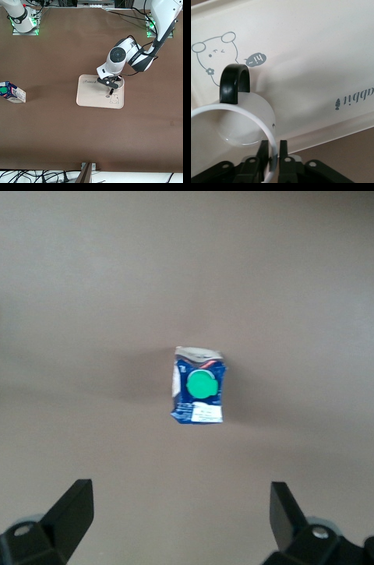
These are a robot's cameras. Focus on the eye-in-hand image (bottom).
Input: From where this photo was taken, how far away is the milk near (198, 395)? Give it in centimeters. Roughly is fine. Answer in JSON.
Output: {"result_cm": 35}
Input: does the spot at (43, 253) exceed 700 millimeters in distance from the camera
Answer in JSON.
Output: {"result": false}
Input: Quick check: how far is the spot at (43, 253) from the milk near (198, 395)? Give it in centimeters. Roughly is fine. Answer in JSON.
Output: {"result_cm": 39}
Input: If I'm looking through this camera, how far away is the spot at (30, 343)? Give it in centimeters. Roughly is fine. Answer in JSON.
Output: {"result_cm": 55}
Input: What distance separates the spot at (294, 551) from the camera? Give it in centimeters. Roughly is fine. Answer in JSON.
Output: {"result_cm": 9}
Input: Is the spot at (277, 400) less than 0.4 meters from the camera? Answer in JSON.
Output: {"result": false}
